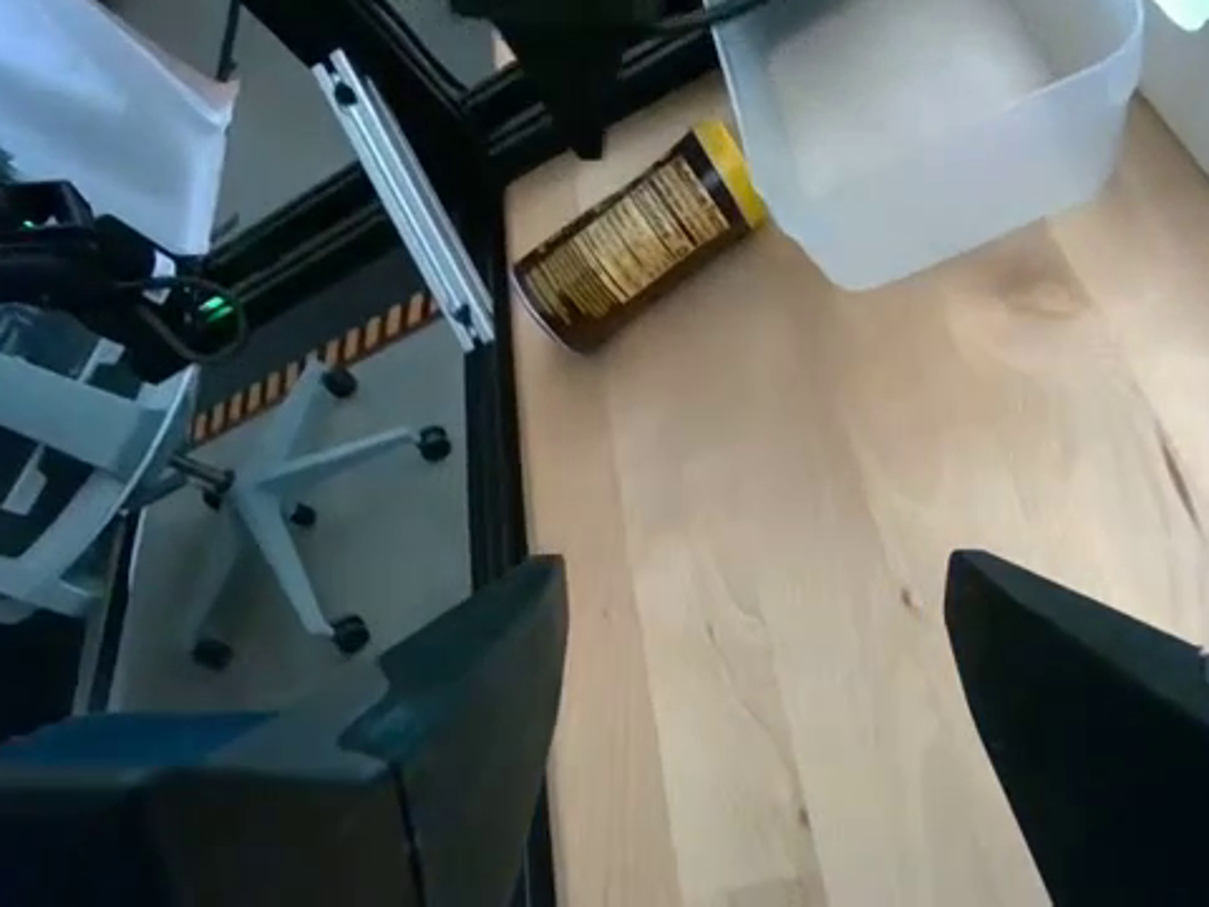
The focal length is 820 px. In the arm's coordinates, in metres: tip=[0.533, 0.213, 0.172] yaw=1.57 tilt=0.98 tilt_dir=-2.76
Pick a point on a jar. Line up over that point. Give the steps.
Jar: pixel (630, 233)
Going straight down, the gripper lands at: (994, 774)
Gap right in the image ≈ -0.093 m
Gap up in the image ≈ 0.208 m
Image right, in the arm's axes = (cos(yaw), sin(yaw)) = (cos(1.57), sin(1.57)) = (0.001, 1.000)
Image up, in the arm's axes = (-sin(yaw), cos(yaw)) = (-1.000, 0.001)
Move = gap right × image right + gap up × image up = -0.093 × (0.001, 1.000) + 0.208 × (-1.000, 0.001) = (-0.208, -0.093) m
New position = tip + move = (0.533, 0.213) + (-0.208, -0.093) = (0.325, 0.120) m
Length of the move = √((-0.208)² + (-0.093)²) = 0.228 m
Lined up before the move (within 0.02 m)? 0.228 ≥ 0.02, so no
